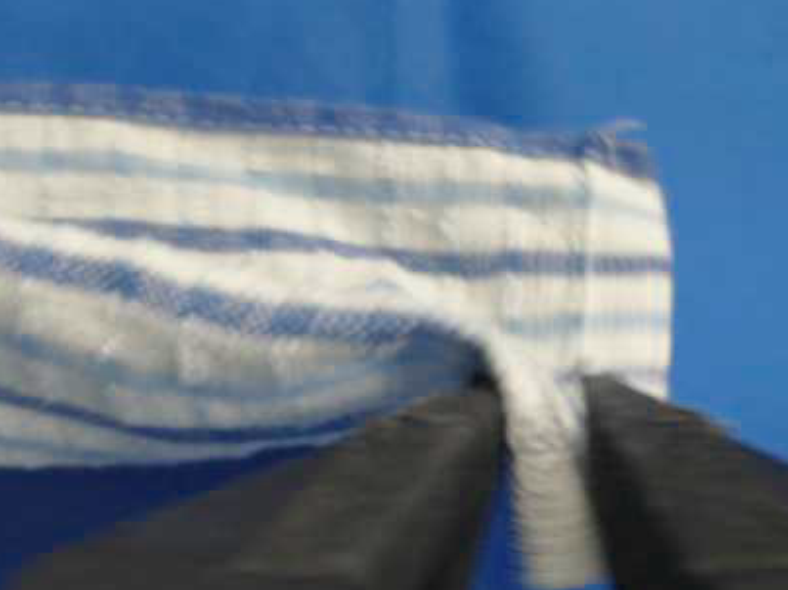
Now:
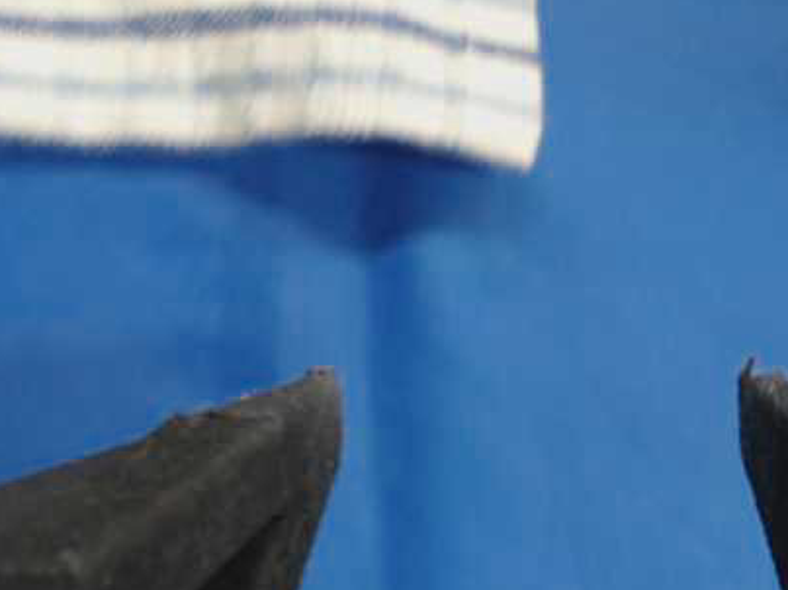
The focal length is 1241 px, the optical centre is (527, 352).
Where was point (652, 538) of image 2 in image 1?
out of view
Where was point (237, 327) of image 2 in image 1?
out of view
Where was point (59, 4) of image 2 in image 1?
out of view
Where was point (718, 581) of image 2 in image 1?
out of view
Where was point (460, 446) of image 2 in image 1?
out of view
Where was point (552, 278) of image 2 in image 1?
out of view
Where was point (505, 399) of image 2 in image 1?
out of view
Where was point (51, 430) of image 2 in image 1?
out of view
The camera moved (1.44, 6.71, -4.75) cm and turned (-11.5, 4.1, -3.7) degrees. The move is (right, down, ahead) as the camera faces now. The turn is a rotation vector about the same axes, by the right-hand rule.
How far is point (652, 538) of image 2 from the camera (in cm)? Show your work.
Same point in image 1: out of view, so can't triangulate
Depth by eye ≈ 27.4 cm
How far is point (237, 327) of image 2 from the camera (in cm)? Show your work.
Same point in image 1: out of view, so can't triangulate
Depth by eye ≈ 25.5 cm
